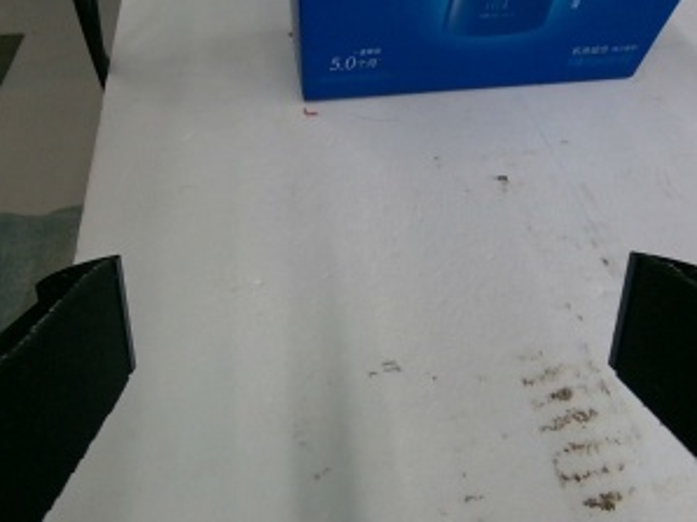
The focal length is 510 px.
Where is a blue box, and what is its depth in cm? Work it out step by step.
Position in the image: (410, 24)
Edges: (295, 30), (658, 30)
Apparent span = 658 − 295 = 363 px
Physical span ≈ 24.5 cm
Distance = focal length × physical span / apparent span = 510 × 24.5 / 363 = 34.4 cm
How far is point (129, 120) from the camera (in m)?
0.355
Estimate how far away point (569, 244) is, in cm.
28.7
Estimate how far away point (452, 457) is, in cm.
22.3
